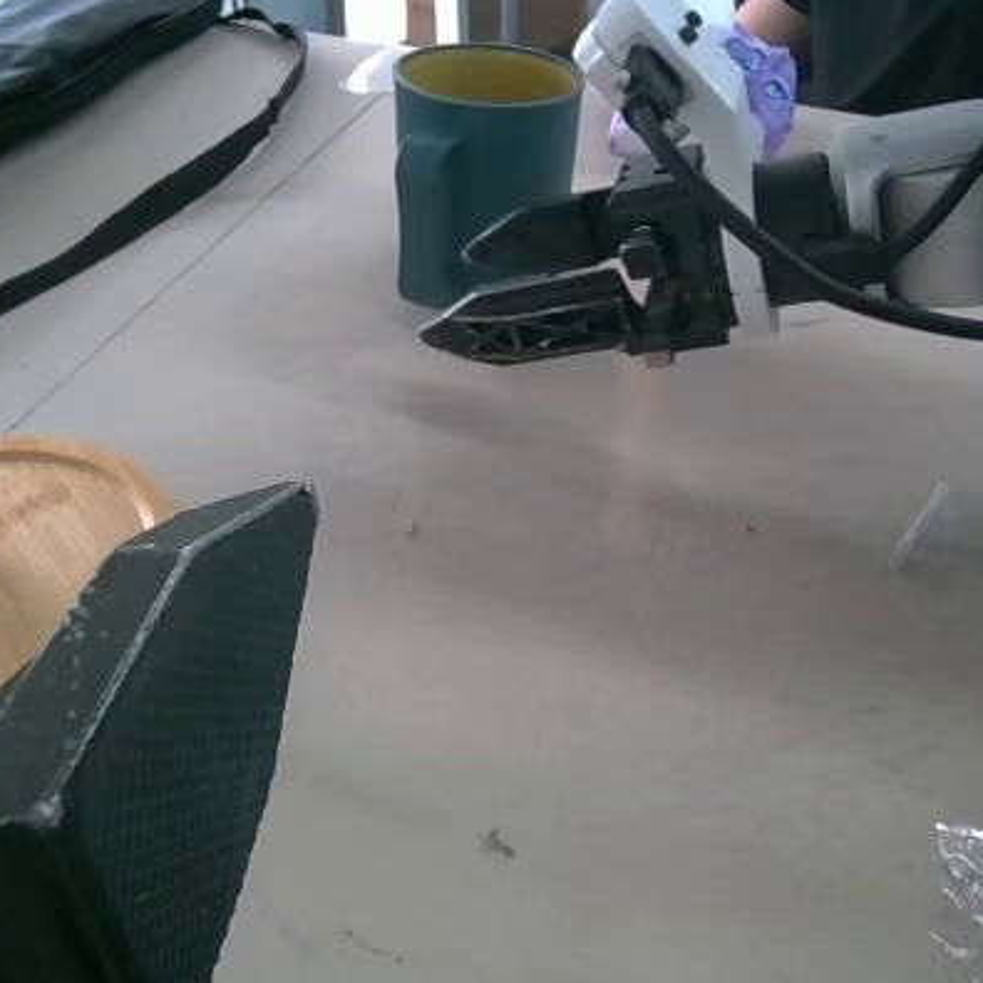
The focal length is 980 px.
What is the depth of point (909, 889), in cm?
23.3
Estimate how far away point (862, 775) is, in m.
0.26
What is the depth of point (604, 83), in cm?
29.1
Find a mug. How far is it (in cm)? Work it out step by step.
Location: (485, 115)
Edges: (398, 176), (572, 176)
Apparent size = 572 - 398 = 174 px
Actual size: about 7.1 cm
Distance = focal length * actual size / apparent size = 980 * 7.1 / 174 = 40.0 cm
